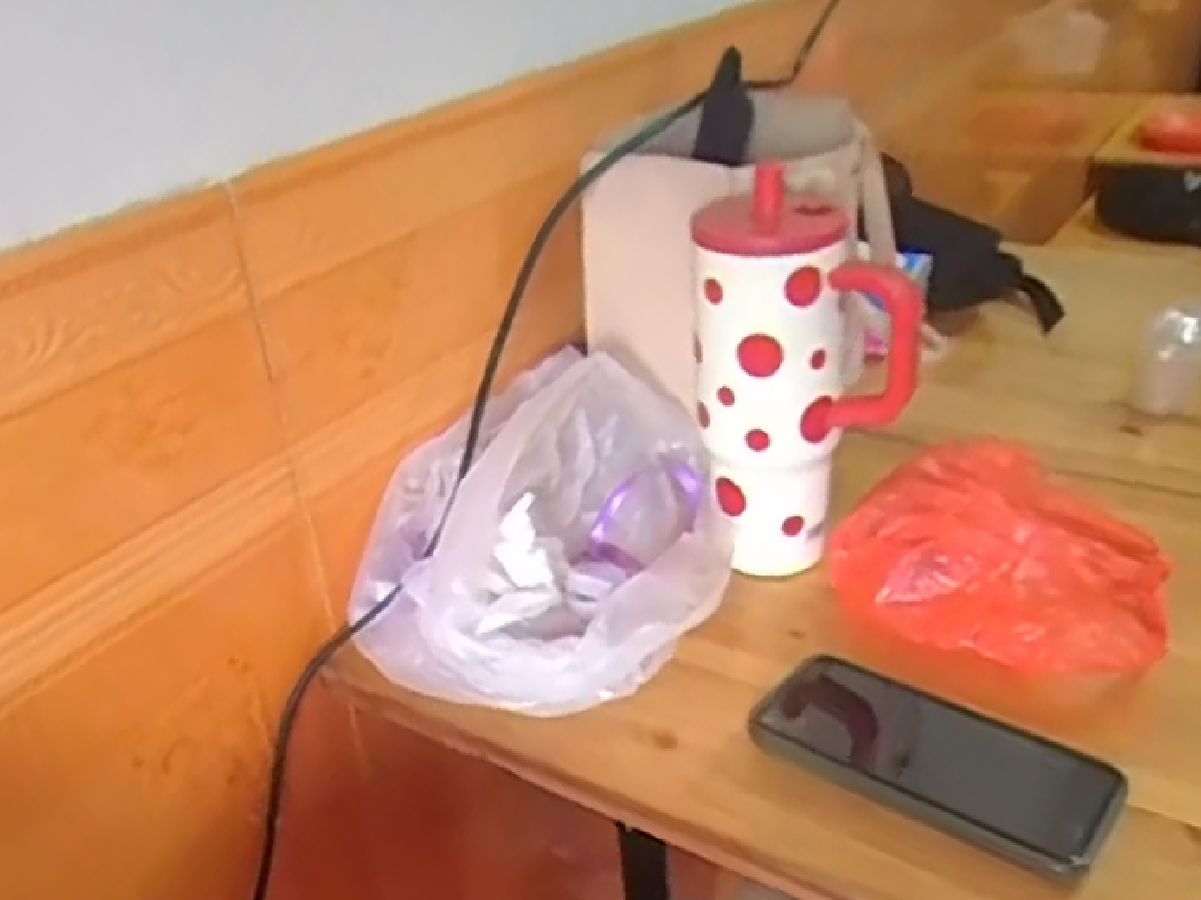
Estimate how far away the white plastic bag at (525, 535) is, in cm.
67.9
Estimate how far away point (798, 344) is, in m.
0.604
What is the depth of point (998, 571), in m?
0.628
